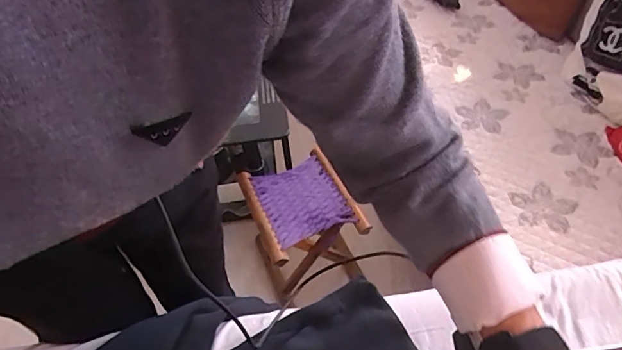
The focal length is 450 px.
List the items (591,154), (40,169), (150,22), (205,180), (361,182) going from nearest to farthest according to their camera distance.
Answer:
(150,22)
(40,169)
(361,182)
(205,180)
(591,154)

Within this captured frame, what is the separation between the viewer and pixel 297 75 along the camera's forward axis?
29.5cm

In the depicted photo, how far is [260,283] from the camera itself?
4.570 feet

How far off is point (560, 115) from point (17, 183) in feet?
4.41

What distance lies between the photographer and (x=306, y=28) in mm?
261

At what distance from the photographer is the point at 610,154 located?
3.723 ft

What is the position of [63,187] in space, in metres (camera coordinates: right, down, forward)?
(-0.154, 0.008, 0.283)

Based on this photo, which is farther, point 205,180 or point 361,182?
point 205,180

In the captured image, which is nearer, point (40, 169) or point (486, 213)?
point (40, 169)

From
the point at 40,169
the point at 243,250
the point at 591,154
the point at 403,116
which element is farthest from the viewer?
the point at 243,250

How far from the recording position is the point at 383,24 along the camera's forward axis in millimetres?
278

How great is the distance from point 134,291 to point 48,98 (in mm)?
585

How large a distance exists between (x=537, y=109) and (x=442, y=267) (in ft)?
3.63

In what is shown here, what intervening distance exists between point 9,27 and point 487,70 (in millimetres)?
1470

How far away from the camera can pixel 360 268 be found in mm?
1343

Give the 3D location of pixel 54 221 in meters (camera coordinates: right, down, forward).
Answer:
(-0.178, 0.032, 0.315)

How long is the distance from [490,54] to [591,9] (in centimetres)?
30.3

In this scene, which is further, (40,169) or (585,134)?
(585,134)

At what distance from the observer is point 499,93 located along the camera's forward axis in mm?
1353

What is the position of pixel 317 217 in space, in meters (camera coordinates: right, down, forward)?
(0.015, 0.108, 1.151)

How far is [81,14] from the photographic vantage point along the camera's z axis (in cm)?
21.3

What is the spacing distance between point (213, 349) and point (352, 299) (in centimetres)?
21.1

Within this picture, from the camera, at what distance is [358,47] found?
0.920 feet
